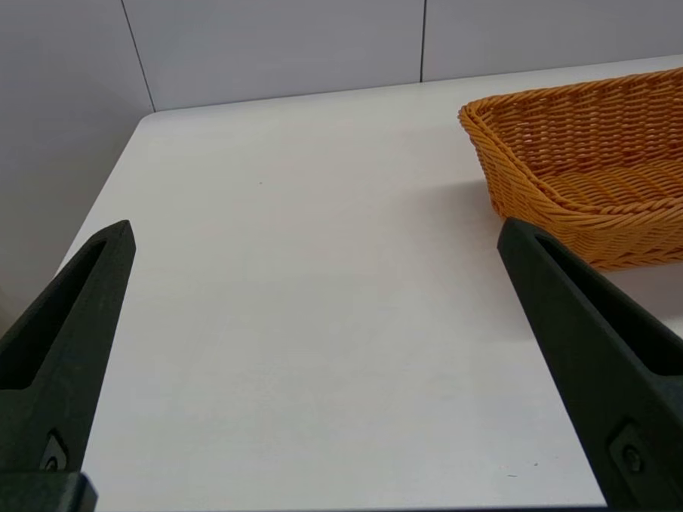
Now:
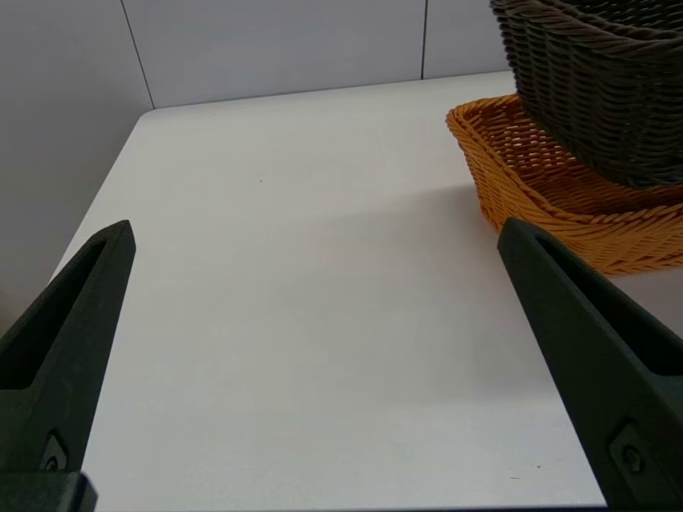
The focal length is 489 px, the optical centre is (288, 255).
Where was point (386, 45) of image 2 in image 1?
[386, 47]
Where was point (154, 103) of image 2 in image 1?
[155, 106]
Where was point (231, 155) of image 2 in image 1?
[231, 156]
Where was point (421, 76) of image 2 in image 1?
[420, 79]
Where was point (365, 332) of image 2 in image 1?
[365, 333]
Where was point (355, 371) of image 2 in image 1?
[355, 372]
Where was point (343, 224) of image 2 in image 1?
[342, 226]
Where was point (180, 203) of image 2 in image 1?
[180, 205]
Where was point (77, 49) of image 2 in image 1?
[77, 51]
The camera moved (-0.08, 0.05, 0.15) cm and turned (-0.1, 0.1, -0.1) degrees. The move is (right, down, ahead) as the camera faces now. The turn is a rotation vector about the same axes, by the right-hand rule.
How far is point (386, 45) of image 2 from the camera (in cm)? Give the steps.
Match in image 1: (386, 47)
Lens distortion: small
With the camera's turn undone = (386, 47) rotated by (0.1, -0.1, 0.1) degrees = (386, 46)
Parallax in y = 46 - 45 = 1 px, too small to triangulate
Estimated depth ~ 65.5 cm
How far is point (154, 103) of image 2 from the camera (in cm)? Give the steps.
Match in image 1: (155, 106)
Lens distortion: small
With the camera's turn undone = (155, 106) rotated by (0.1, -0.1, 0.1) degrees = (154, 105)
Parallax in y = 105 - 103 = 2 px, too small to triangulate
Estimated depth ~ 69.2 cm
